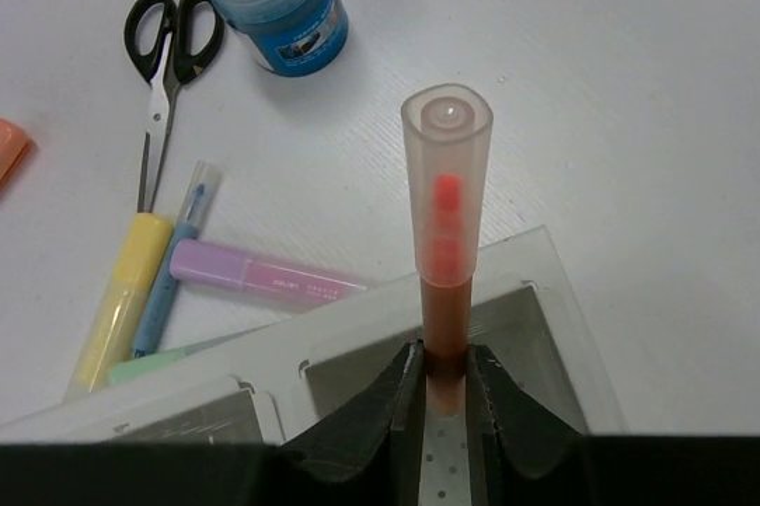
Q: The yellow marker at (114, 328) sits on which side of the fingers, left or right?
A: left
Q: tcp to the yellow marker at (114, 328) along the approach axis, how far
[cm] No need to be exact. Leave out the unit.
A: 9
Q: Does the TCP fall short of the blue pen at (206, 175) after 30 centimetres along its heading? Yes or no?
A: no
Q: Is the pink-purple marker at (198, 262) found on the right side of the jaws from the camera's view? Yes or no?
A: no
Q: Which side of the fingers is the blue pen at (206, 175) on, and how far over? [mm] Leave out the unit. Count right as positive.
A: -142
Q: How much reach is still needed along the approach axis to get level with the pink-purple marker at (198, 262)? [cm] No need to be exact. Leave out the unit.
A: 12
